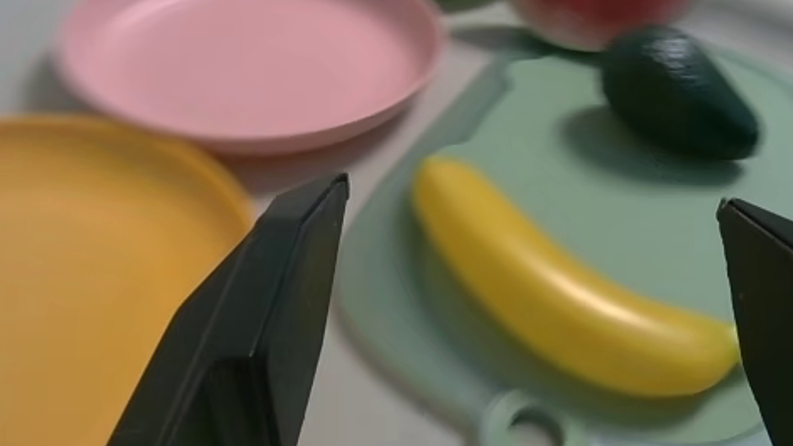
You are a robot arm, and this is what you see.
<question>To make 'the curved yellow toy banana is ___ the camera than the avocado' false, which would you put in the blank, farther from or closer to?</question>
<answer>farther from</answer>
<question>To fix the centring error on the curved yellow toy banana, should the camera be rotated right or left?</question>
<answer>right</answer>
